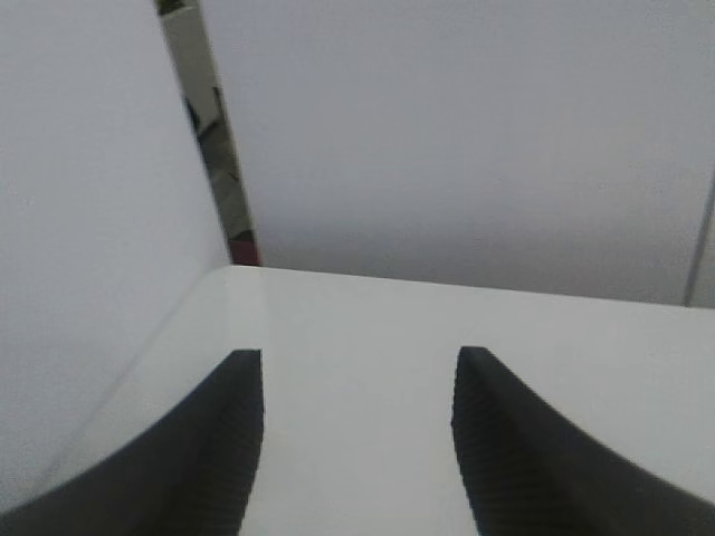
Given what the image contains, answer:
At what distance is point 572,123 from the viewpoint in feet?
1.457

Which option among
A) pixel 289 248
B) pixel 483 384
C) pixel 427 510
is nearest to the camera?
pixel 483 384

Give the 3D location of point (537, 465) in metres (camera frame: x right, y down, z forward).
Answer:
(0.023, 0.028, 0.077)

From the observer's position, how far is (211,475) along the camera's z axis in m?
0.086

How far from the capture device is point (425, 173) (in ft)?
1.654

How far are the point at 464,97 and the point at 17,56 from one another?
302 millimetres

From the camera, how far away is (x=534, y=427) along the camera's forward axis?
8.7cm

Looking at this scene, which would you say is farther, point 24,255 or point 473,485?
point 24,255

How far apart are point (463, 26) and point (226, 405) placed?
0.391m

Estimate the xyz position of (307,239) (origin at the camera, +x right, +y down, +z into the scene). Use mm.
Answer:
(-57, -14, 581)

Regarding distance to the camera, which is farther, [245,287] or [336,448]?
[245,287]

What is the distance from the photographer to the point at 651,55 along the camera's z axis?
0.403 m

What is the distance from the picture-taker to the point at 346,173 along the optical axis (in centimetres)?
52.6

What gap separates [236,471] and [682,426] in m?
0.333

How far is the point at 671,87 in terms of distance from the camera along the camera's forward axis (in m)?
0.412

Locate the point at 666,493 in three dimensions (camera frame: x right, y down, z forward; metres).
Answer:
(0.036, 0.029, 0.070)

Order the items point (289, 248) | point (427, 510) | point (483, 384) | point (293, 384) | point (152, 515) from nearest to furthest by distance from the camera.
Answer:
1. point (152, 515)
2. point (483, 384)
3. point (427, 510)
4. point (293, 384)
5. point (289, 248)

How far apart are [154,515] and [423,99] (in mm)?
434

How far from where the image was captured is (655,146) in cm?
43.8

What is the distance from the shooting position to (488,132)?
46.6cm

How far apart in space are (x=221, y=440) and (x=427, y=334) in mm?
352

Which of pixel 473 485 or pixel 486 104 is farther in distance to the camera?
pixel 486 104

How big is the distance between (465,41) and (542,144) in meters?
0.102
